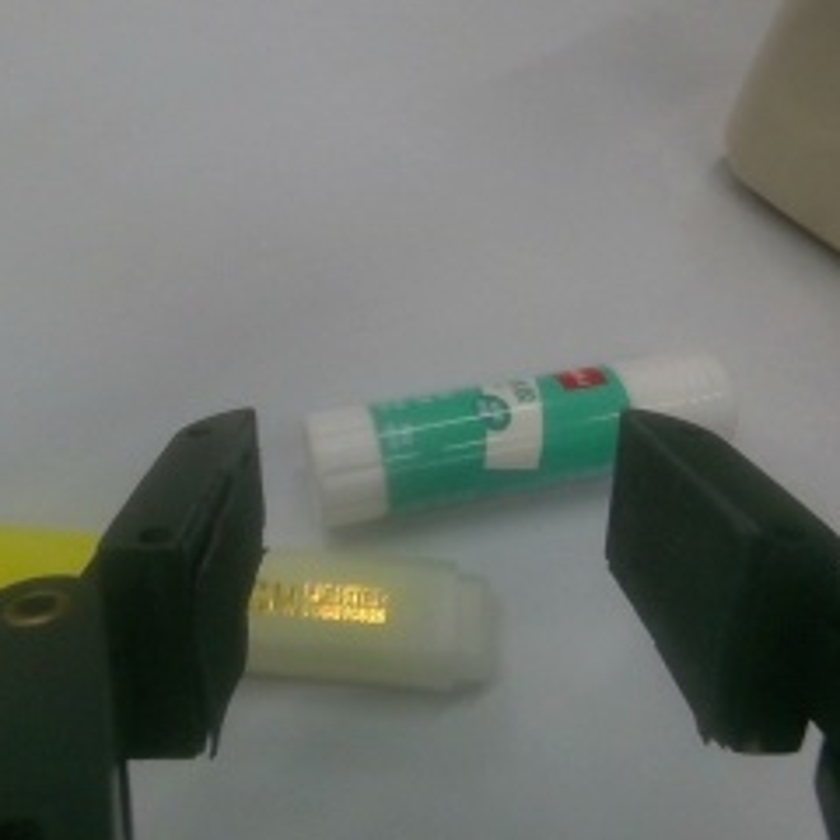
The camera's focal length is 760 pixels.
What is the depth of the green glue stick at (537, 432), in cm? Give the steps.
Actual span ~ 9.6 cm
Opposite edges: (311, 471), (732, 400)
Span in pixels = sqrt((732 - 311)**2 + (471 - 400)**2) = 427 px
Distance = focal length * actual span / span in pixels = 760 * 9.6 / 427 = 17.1 cm
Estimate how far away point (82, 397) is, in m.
0.194
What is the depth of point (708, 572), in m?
0.078
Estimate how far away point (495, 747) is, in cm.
15.1
